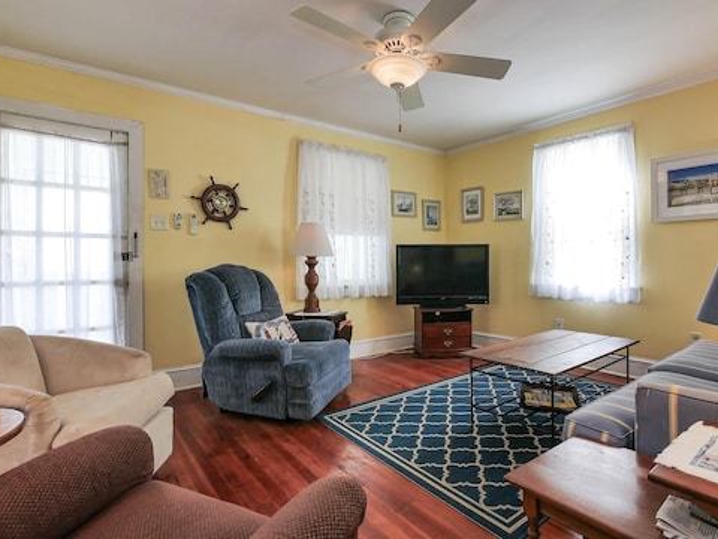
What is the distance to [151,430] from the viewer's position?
1987mm

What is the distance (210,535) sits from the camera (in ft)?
3.16

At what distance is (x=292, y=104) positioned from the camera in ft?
12.1

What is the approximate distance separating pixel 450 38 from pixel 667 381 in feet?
7.71

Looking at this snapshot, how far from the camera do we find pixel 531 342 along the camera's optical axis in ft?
9.36

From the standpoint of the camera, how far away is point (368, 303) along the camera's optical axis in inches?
182

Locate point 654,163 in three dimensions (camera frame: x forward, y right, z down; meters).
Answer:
(3.29, 2.64, -0.94)

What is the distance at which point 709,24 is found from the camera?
2304 millimetres

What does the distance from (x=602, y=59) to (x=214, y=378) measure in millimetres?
3661

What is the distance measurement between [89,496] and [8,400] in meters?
0.72

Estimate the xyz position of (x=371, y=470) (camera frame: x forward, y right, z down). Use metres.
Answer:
(2.06, 0.07, 1.07)

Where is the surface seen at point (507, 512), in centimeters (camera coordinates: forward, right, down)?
(166, 65, 106)

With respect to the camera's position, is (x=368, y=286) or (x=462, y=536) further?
(x=368, y=286)

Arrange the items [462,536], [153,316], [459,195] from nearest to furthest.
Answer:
[462,536]
[153,316]
[459,195]

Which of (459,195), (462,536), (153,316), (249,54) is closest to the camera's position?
(462,536)

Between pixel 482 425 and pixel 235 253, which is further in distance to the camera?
pixel 235 253

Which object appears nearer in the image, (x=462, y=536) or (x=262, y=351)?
(x=462, y=536)

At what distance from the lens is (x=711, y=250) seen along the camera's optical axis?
118 inches

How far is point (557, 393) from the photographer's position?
268 centimetres

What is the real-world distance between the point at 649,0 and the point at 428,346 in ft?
11.1

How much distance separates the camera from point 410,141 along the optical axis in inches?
190

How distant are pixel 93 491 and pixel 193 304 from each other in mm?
1929

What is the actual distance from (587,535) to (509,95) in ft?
11.2
